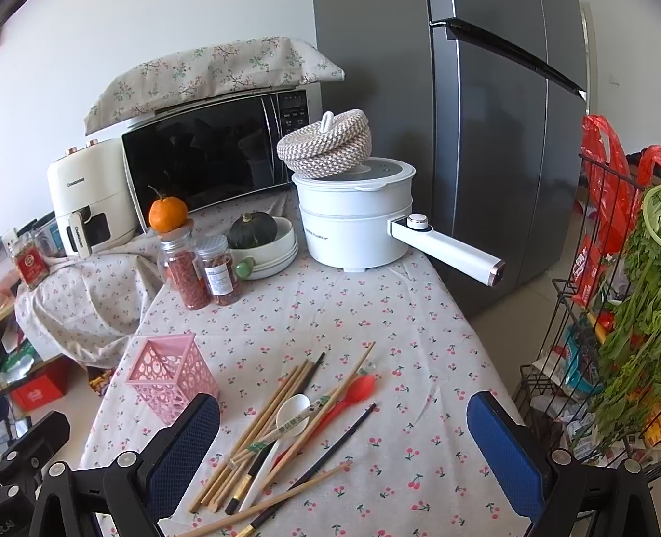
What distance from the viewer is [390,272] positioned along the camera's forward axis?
22.08 inches

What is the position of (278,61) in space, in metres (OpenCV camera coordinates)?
(-0.123, -0.482, 0.556)

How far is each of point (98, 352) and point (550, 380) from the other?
1.02 meters

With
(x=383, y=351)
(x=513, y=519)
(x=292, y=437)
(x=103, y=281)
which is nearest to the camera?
(x=513, y=519)

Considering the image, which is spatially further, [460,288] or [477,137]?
[460,288]

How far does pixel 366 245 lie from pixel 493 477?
417mm

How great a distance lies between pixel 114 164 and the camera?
1.902ft

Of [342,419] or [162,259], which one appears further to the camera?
[162,259]

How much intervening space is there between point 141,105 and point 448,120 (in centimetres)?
62.5

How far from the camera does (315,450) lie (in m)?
0.27

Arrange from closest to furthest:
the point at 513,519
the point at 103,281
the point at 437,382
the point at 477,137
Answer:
the point at 513,519 → the point at 437,382 → the point at 477,137 → the point at 103,281

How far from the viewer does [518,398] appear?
430 millimetres

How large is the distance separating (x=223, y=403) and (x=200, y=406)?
0.29 m

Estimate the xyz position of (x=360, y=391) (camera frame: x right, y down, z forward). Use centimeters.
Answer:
(3.5, 14.6, 33.2)

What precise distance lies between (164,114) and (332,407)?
25.99 inches

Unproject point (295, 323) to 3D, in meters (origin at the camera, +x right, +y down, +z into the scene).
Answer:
(-0.056, 0.087, 0.464)

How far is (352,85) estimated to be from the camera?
0.75 meters

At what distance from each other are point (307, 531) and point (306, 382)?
0.629 ft

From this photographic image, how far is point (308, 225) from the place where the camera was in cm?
56.6

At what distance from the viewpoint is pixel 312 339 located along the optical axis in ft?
1.41

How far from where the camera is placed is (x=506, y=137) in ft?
1.87

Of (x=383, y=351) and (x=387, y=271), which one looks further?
(x=387, y=271)

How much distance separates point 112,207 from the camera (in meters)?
0.60
